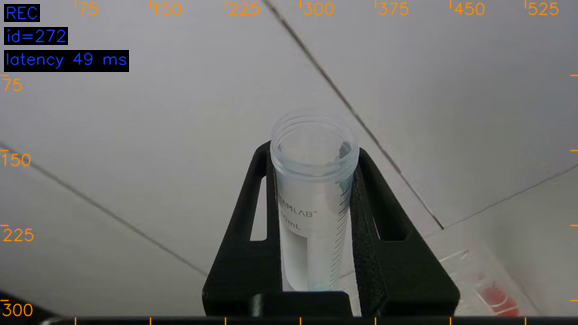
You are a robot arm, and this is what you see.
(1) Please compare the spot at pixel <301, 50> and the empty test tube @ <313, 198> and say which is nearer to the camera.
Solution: empty test tube @ <313, 198>
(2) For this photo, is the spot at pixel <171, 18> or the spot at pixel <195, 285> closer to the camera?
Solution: spot at pixel <171, 18>
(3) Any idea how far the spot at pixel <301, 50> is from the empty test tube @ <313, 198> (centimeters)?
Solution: 27.0
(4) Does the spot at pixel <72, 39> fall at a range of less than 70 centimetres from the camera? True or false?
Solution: True
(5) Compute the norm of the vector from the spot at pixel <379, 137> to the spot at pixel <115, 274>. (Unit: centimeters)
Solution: 57.8
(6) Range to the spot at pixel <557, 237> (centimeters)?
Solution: 38.9
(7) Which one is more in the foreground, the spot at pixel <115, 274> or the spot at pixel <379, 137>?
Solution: spot at pixel <379, 137>
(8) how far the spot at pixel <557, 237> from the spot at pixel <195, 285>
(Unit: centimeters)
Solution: 61.5
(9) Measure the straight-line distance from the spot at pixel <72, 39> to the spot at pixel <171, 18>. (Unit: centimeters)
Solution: 12.5
